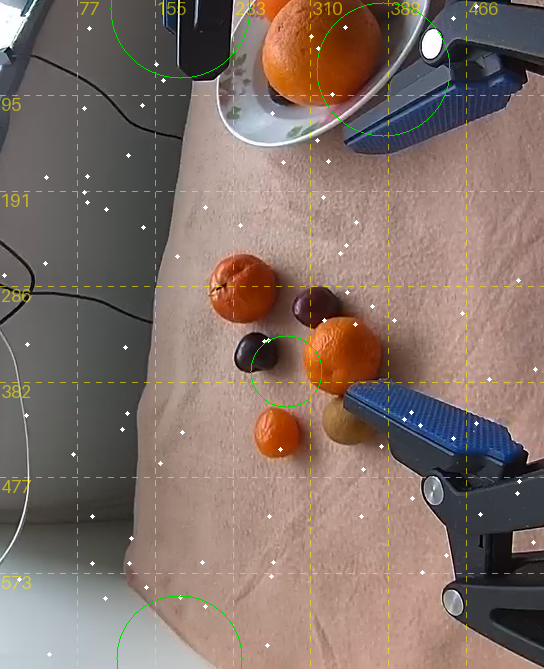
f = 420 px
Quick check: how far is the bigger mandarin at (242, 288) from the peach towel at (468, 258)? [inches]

~4.9 inches

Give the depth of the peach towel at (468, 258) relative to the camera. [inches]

Depth: 6.6 inches.

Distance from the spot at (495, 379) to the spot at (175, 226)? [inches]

~11.1 inches

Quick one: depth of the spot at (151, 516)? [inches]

Around 12.3 inches.

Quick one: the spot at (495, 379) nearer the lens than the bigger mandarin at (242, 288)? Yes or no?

yes

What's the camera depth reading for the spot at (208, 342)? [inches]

Depth: 11.4 inches.

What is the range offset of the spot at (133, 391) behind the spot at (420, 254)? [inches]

The spot at (133, 391) is 11.3 inches farther back.

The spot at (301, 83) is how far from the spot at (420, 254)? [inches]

About 4.3 inches apart.

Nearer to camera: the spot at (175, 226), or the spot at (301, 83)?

Looks like the spot at (301, 83).

